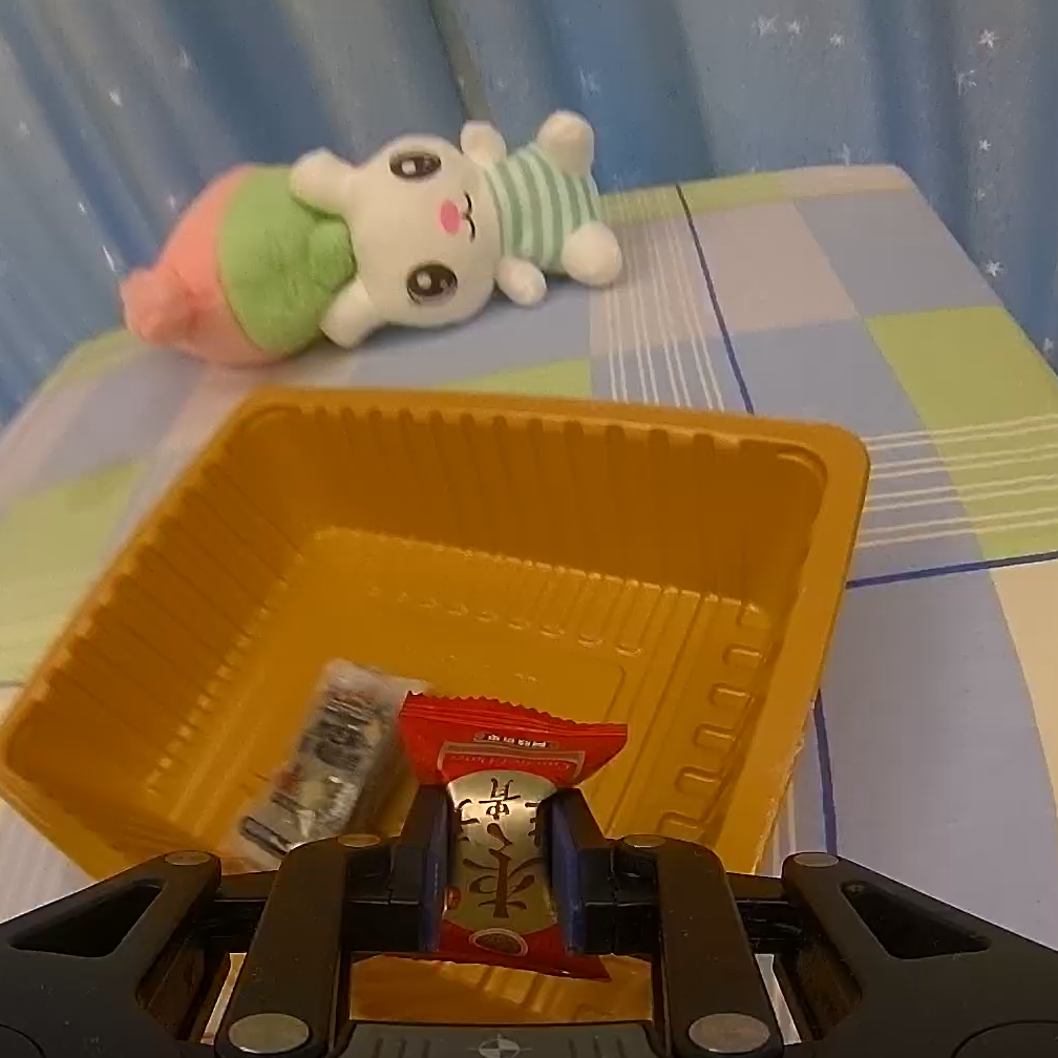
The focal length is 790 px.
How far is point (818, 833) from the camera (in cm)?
21.8
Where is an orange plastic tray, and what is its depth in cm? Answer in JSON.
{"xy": [642, 568], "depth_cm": 28.8}
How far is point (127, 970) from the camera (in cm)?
6.2
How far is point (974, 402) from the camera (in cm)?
29.9
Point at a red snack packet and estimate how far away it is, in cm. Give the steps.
Position in the image: (502, 757)
Endpoints: (492, 963), (514, 705)
Size in pixels = sqrt((514 - 492)**2 + (963 - 705)**2) = 259 px
Actual size ~ 4.8 cm
Depth = focal length * actual size / size in pixels = 790 * 4.8 / 259 = 14.6 cm
